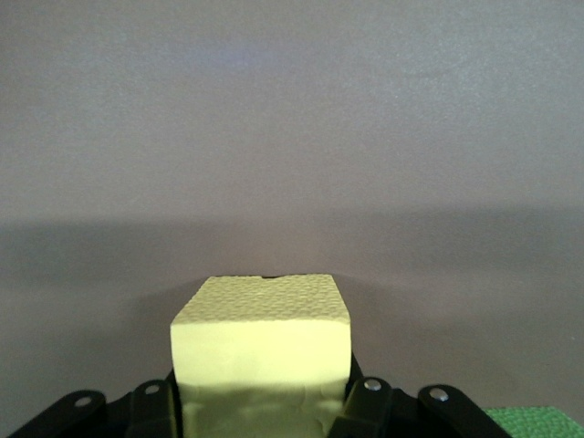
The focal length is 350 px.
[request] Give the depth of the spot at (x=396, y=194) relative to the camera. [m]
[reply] 0.169 metres
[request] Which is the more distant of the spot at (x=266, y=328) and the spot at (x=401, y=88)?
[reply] the spot at (x=401, y=88)
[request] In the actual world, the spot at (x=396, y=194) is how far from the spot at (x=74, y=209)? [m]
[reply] 0.154 metres
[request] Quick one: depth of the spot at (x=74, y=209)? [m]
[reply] 0.167 metres
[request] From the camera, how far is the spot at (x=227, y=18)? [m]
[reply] 0.154 metres
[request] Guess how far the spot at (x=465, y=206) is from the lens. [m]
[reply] 0.170 metres
